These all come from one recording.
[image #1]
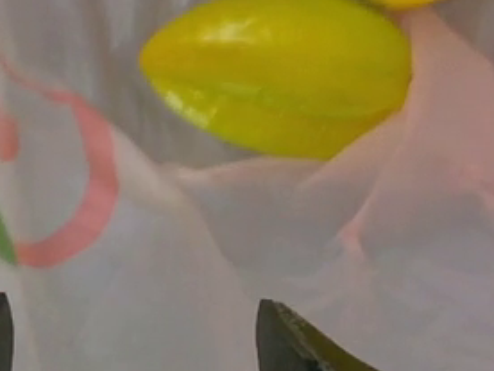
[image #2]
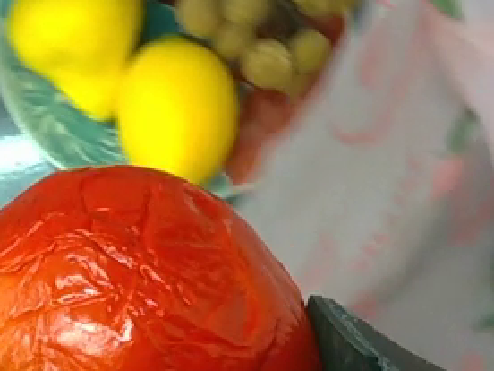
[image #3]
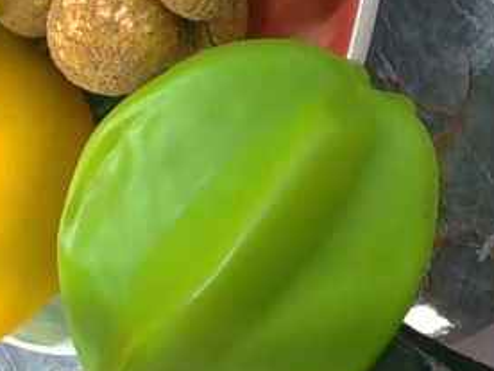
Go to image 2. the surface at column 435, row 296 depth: 44.8 cm
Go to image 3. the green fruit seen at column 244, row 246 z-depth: 10.3 cm
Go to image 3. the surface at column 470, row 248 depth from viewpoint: 15.9 cm
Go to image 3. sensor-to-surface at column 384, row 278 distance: 11.2 cm
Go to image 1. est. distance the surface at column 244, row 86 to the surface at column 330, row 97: 3.0 cm
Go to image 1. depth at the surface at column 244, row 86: 24.8 cm
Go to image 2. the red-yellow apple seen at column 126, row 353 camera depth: 10.6 cm
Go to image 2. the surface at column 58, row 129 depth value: 41.4 cm
